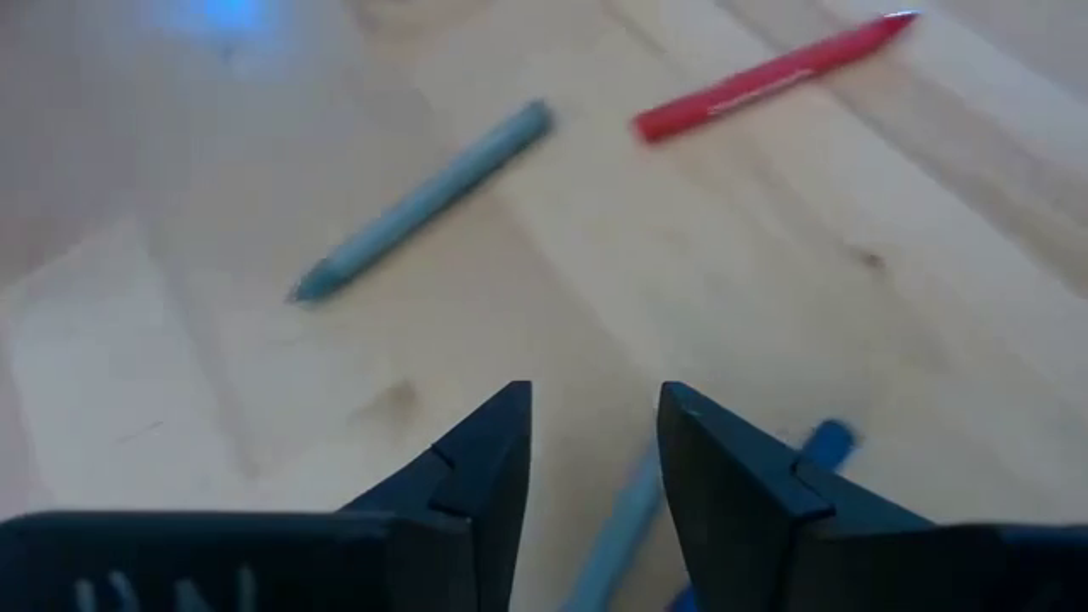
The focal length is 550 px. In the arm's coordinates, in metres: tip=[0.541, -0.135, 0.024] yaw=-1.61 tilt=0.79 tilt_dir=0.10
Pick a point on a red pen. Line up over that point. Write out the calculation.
Red pen: pixel (774, 75)
Where the gripper would land: (605, 430)
Gap right in the image ≈ 0.053 m
Gap up in the image ≈ 0.099 m
Image right, in the arm's axes = (cos(yaw), sin(yaw)) = (cos(-1.61), sin(-1.61)) = (-0.039, -0.999)
Image up, in the arm's axes = (-sin(yaw), cos(yaw)) = (0.999, -0.039)
Move = gap right × image right + gap up × image up = 0.053 × (-0.039, -0.999) + 0.099 × (0.999, -0.039) = (0.097, -0.057) m
New position = tip + move = (0.541, -0.135) + (0.097, -0.057) = (0.638, -0.192) m
Length of the move = √(0.097² + (-0.057)²) = 0.113 m
Lined up before moving (within 0.02 m)? 0.113 ≥ 0.02, so no
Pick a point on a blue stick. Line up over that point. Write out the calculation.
Blue stick: pixel (621, 527)
Where the gripper would land: (605, 430)
Gap right in the image ≈ 0.003 m
Gap up in the image ≈ -0.021 m
Image right, in the arm's axes = (cos(yaw), sin(yaw)) = (cos(-1.61), sin(-1.61)) = (-0.039, -0.999)
Image up, in the arm's axes = (-sin(yaw), cos(yaw)) = (0.999, -0.039)
Move = gap right × image right + gap up × image up = 0.003 × (-0.039, -0.999) + (-0.021) × (0.999, -0.039) = (-0.021, -0.002) m
New position = tip + move = (0.541, -0.135) + (-0.021, -0.002) = (0.520, -0.137) m
Length of the move = √((-0.021)² + (-0.002)²) = 0.021 m
Lined up before moving (within 0.02 m)? 0.021 ≥ 0.02, so no
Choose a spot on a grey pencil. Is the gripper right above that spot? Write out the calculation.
Grey pencil: pixel (422, 201)
Where the gripper would land: (605, 430)
Gap right in the image ≈ -0.047 m
Gap up in the image ≈ 0.063 m
Image right, in the arm's axes = (cos(yaw), sin(yaw)) = (cos(-1.61), sin(-1.61)) = (-0.039, -0.999)
Image up, in the arm's axes = (-sin(yaw), cos(yaw)) = (0.999, -0.039)
Move = gap right × image right + gap up × image up = -0.047 × (-0.039, -0.999) + 0.063 × (0.999, -0.039) = (0.065, 0.044) m
New position = tip + move = (0.541, -0.135) + (0.065, 0.044) = (0.606, -0.091) m
Length of the move = √(0.065² + 0.044²) = 0.078 m
Lined up (within 0.02 m)? 0.078 ≥ 0.02, so no
